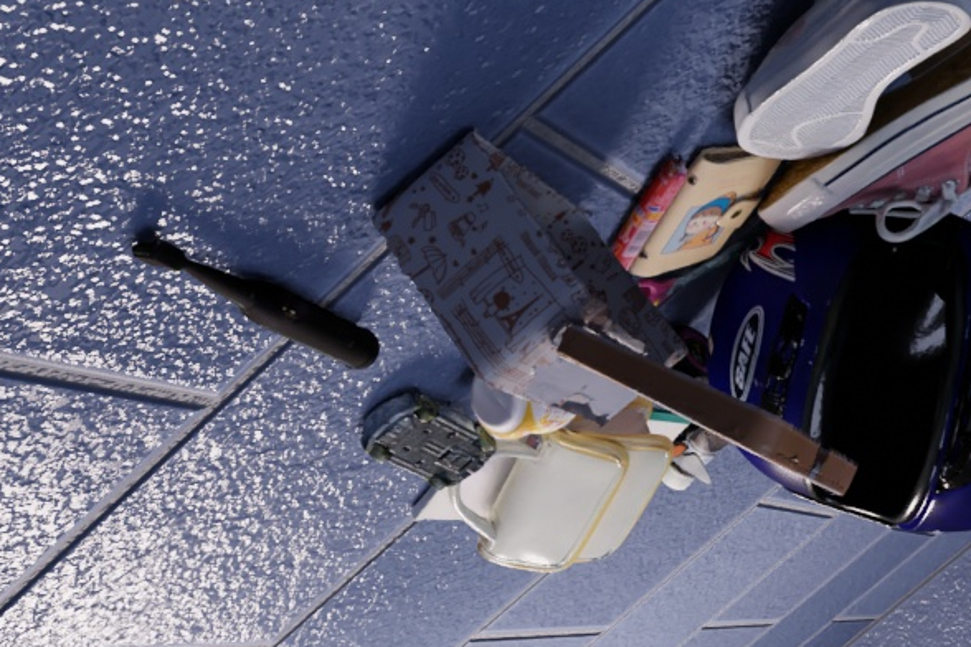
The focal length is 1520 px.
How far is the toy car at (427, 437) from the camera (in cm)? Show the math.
Edge pixels: (367, 412), (484, 465)
Real span: about 9.0 cm
Span in the image = sqrt((484 - 367)^2 + (465 - 412)^2) = 128 px
Distance from the camera = focal length * real span / span in the image = 1520 * 9.0 / 128 = 106.9 cm
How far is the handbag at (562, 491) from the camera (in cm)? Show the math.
Edge pixels: (448, 503), (677, 451)
Real span: about 18.4 cm
Span in the image = sqrt((677 - 448)^2 + (503 - 451)^2) = 235 px
Distance from the camera = focal length * real span / span in the image = 1520 * 18.4 / 235 = 119.0 cm
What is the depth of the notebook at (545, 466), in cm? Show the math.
Edge pixels: (417, 513), (705, 471)
Real span: about 23.7 cm
Span in the image = sqrt((705 - 417)^2 + (513 - 471)^2) = 291 px
Distance from the camera = focal length * real span / span in the image = 1520 * 23.7 / 291 = 123.8 cm
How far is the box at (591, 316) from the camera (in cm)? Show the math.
Edge pixels: (459, 139), (843, 495)
Real span: about 29.4 cm
Span in the image = sqrt((843 - 459)^2 + (495 - 139)^2) = 524 px
Distance from the camera = focal length * real span / span in the image = 1520 * 29.4 / 524 = 85.3 cm
